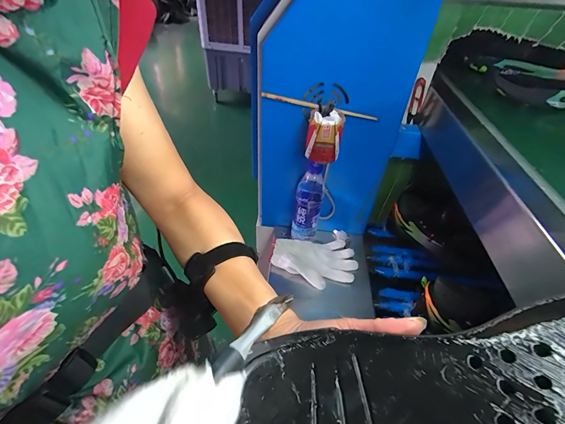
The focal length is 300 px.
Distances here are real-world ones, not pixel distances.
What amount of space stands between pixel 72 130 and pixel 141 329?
221mm

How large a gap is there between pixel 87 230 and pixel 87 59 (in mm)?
104

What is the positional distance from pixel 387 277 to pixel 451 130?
0.393 m

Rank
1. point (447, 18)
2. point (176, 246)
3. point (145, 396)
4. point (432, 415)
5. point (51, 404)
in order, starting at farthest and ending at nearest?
1. point (447, 18)
2. point (176, 246)
3. point (51, 404)
4. point (432, 415)
5. point (145, 396)

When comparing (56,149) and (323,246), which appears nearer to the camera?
(56,149)

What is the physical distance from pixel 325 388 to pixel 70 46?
26.8 centimetres

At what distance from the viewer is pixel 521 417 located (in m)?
0.161

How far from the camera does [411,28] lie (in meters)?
0.548

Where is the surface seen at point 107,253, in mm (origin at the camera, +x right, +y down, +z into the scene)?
(-125, 30, 216)

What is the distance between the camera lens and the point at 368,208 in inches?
29.65

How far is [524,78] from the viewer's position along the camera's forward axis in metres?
0.572

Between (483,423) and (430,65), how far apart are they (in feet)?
1.940

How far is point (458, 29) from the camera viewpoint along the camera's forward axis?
53.9 centimetres

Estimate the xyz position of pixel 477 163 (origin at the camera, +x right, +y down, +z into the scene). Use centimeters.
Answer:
(26.7, -6.7, 41.3)

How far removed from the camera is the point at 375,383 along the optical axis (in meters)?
0.205

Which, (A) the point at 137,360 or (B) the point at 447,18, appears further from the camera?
(B) the point at 447,18

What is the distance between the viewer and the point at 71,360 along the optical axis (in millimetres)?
259

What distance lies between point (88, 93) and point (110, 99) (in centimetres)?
1.4

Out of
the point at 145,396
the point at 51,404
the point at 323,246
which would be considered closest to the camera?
the point at 145,396

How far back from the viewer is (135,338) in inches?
12.53

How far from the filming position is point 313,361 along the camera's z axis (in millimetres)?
227

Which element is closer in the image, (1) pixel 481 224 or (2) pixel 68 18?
(2) pixel 68 18

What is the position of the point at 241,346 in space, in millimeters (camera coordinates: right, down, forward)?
(-26, 85, 191)
